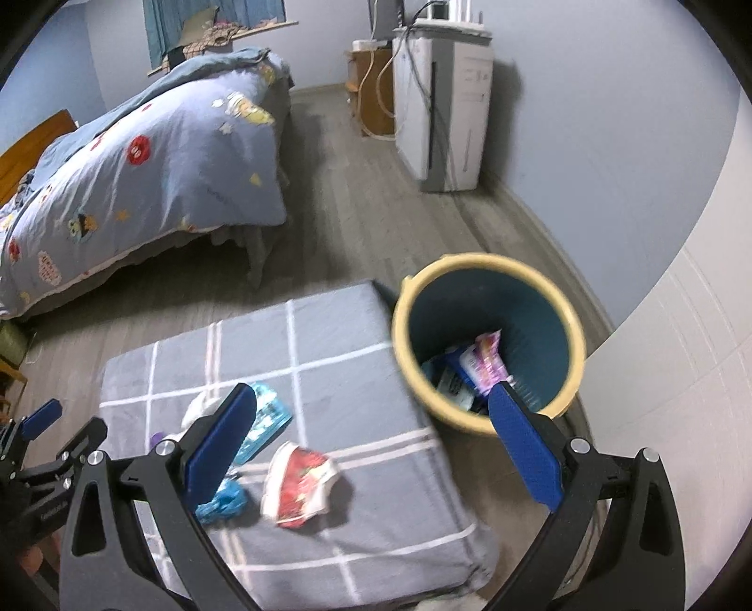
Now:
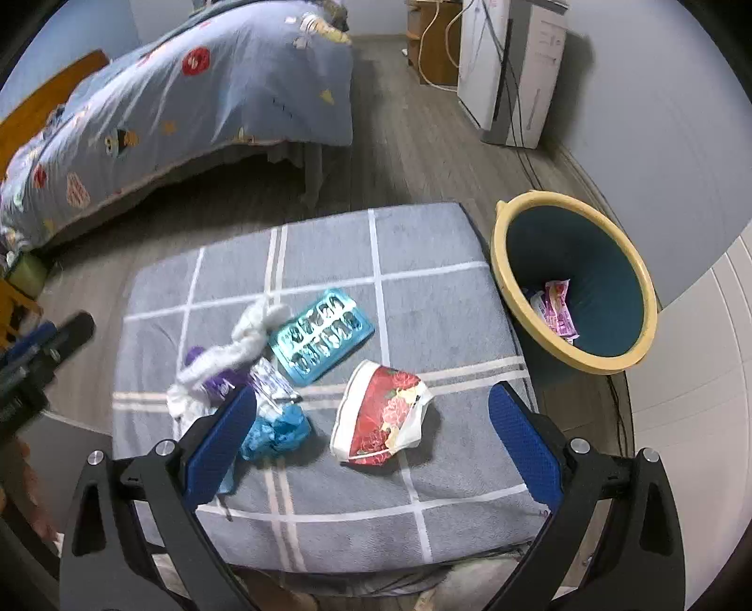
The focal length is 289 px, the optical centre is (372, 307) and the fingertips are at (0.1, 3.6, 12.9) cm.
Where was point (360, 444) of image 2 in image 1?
[283, 511]
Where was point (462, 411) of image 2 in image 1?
[370, 481]
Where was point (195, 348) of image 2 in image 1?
[156, 433]
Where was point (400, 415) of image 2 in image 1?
[311, 488]
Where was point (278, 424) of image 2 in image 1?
[220, 496]
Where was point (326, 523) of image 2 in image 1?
[272, 572]
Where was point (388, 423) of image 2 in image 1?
[303, 495]
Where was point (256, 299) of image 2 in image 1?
[200, 391]
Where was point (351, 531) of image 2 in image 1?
[292, 578]
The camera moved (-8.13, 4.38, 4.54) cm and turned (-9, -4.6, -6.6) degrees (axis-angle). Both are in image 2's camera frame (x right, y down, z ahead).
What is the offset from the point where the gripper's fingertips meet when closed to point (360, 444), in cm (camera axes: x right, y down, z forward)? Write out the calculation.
Match in image 1: (283, 511)
Lens distortion: too large to triangulate
Depth by eye ≈ 22.0 cm
Right of the camera ≈ -0.9 cm
Down from the camera ≈ 11.3 cm
From the fingertips = (right, down, depth) - fingertips = (-0.9, 11.3, 22.0) - (0.1, 3.6, 12.9) = (-1.0, 7.7, 9.1) cm
Between the fingers? no
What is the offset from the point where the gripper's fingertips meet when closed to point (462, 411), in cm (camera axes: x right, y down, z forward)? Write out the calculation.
Match in image 1: (370, 481)
Lens distortion: too large to triangulate
Depth by eye ≈ 24.8 cm
Right of the camera ≈ 8.4 cm
Down from the camera ≈ 9.7 cm
From the fingertips = (right, down, depth) - fingertips = (8.4, 9.7, 24.8) - (0.1, 3.6, 12.9) = (8.3, 6.1, 11.9) cm
Between the fingers? no
